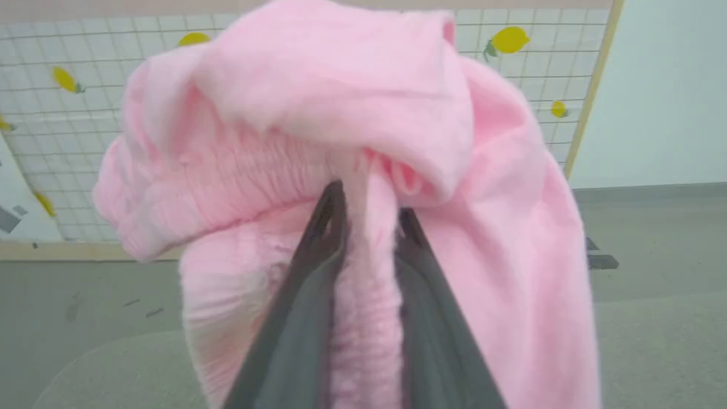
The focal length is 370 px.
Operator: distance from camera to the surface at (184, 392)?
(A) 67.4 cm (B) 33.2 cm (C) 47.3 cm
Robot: (B)
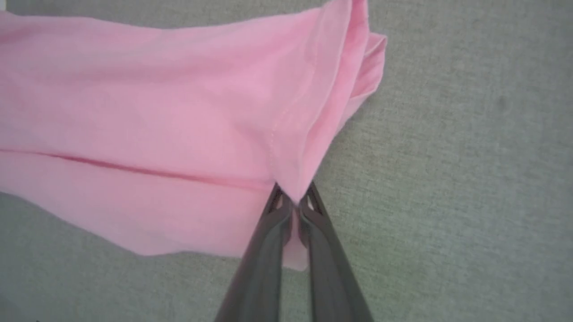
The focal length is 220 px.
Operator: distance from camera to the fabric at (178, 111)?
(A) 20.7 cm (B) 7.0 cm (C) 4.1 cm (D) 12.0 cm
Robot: (D)
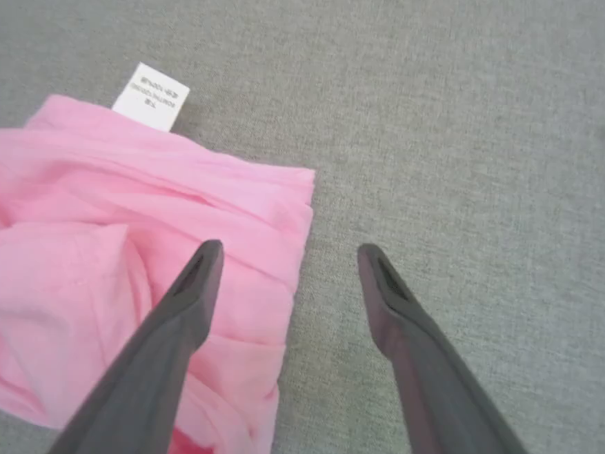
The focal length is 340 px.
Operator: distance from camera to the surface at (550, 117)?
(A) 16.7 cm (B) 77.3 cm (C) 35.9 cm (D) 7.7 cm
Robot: (A)
